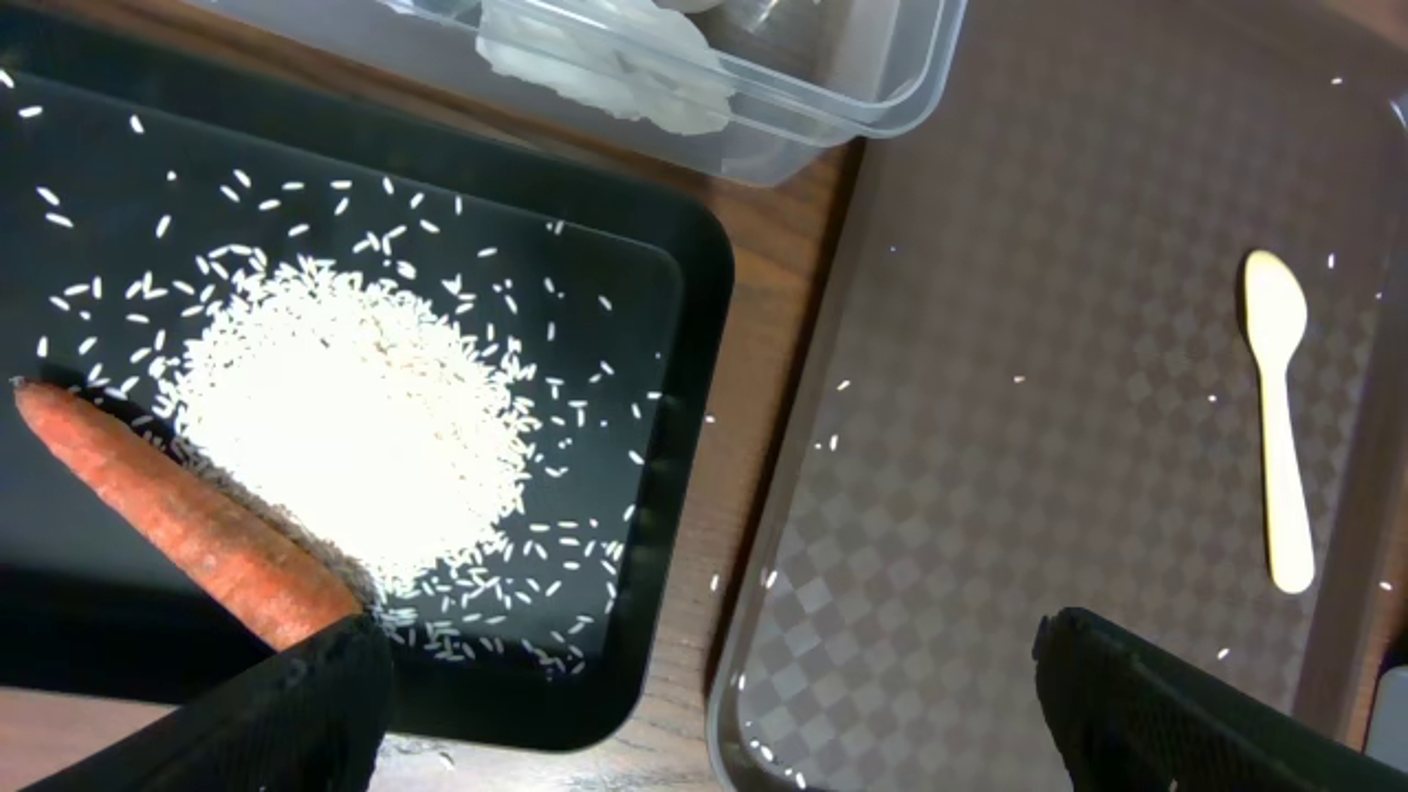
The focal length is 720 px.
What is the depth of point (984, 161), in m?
0.305
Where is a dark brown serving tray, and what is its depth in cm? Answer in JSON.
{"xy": [1160, 135], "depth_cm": 32.5}
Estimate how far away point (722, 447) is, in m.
0.283
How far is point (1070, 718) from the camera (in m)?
0.083
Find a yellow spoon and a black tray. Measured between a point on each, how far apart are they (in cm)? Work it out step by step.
Yellow spoon: pixel (1272, 289), depth ≈ 33.4 cm
Black tray: pixel (115, 630), depth ≈ 23.3 cm
Difference across the image ≈ 47.9 cm
Depth difference = 33.4 - 23.3 = 10.1 cm
Distance = sqrt(difference across the image^2 + depth difference^2) = sqrt(47.9^2 + 10.1^2) = 49.0 cm
